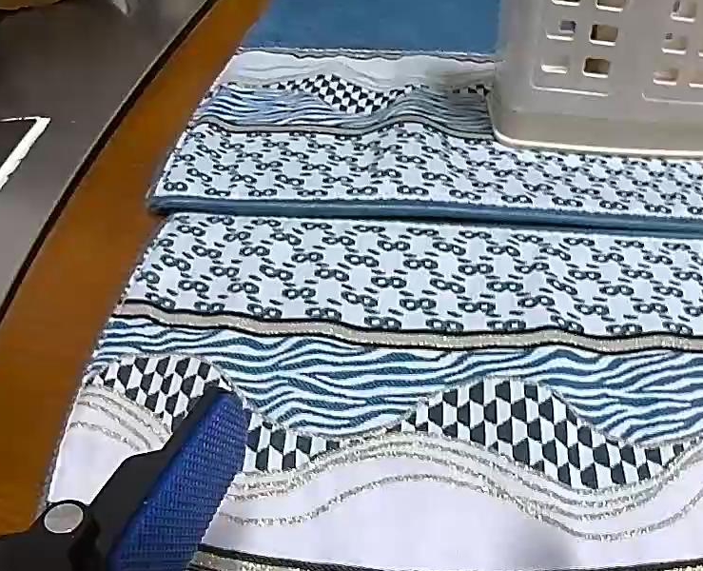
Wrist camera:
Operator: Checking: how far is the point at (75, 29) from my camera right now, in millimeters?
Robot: 518mm
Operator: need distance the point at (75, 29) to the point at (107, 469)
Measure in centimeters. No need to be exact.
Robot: 49cm
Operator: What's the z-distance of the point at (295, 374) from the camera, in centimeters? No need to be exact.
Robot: 22cm
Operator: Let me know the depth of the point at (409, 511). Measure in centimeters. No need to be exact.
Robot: 18cm
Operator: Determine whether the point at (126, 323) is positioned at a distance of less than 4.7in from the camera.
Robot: no
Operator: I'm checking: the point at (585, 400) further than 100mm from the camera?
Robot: yes
